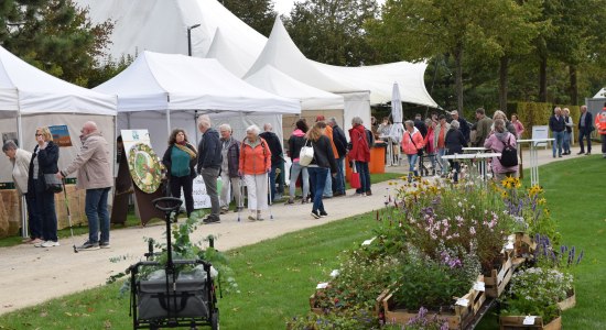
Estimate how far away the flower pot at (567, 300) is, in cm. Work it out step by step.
Endpoints: (574, 290), (559, 309)
Real size ~ 21.5 cm
Size in the image = sqrt((574 - 559)**2 + (309 - 290)**2) = 24 px
Focal length ~ 950 px
Distance from the camera = focal length * real size / size in the image = 950 * 21.5 / 24 = 851.0 cm
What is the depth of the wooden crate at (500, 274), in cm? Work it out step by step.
Endpoints: (513, 261), (485, 293)
Real size ~ 33.0 cm
Size in the image = sqrt((513 - 485)**2 + (293 - 261)**2) = 43 px
Distance from the camera = focal length * real size / size in the image = 950 * 33.0 / 43 = 729.1 cm
